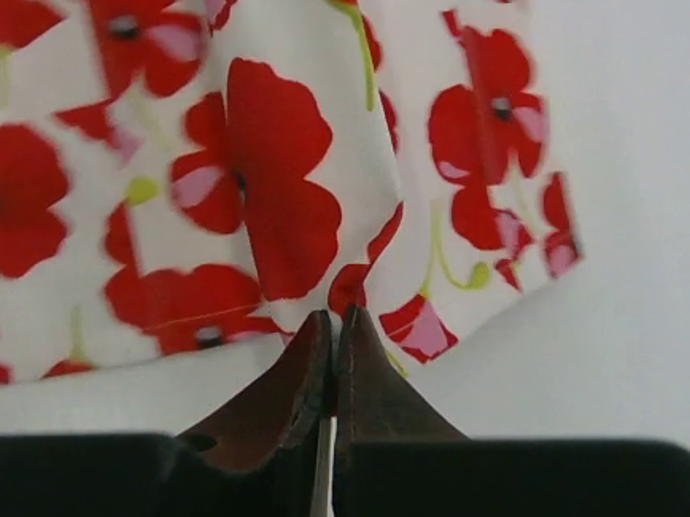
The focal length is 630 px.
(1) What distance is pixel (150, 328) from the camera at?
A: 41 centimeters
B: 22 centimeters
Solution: B
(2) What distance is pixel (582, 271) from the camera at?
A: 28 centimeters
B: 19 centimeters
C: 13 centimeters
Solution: A
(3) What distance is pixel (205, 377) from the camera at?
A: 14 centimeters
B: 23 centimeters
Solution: B
